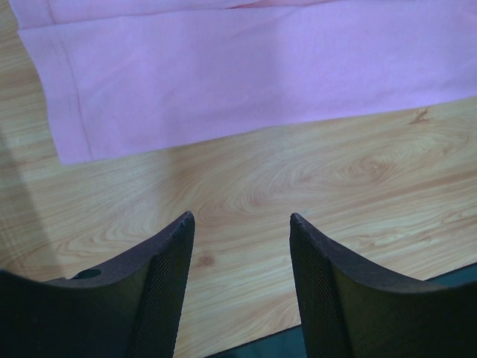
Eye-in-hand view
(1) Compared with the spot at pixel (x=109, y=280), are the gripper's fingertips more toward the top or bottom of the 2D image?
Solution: top
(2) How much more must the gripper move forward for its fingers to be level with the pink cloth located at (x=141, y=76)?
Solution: around 13.5 centimetres
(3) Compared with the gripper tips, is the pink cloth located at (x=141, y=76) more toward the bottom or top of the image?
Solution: top
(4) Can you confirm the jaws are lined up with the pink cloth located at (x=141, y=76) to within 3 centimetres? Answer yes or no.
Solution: no
